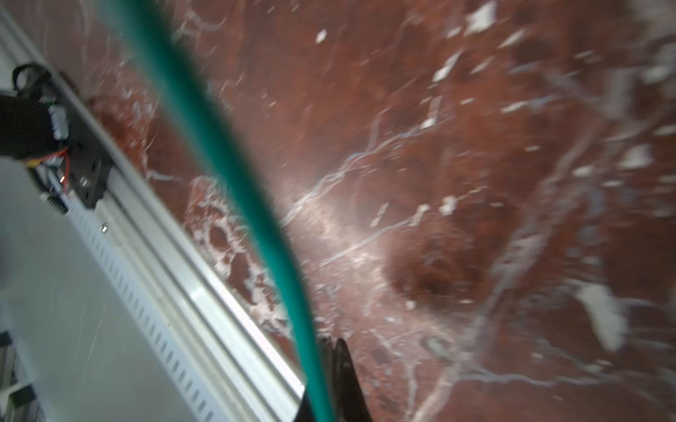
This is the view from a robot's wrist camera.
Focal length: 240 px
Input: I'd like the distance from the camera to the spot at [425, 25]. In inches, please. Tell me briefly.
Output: The spot at [425, 25] appears at a camera distance of 4.7 in.
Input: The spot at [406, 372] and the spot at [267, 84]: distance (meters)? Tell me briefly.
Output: The real-world distance between the spot at [406, 372] and the spot at [267, 84] is approximately 0.193 m.
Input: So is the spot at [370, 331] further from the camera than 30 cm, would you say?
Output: no
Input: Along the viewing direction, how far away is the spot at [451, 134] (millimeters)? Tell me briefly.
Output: In this image, the depth of the spot at [451, 134] is roughly 119 mm.
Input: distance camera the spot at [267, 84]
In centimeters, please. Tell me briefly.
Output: The spot at [267, 84] appears at a camera distance of 16.3 cm.
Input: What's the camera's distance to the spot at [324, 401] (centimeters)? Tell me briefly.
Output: In camera coordinates, the spot at [324, 401] has a depth of 6.4 cm.
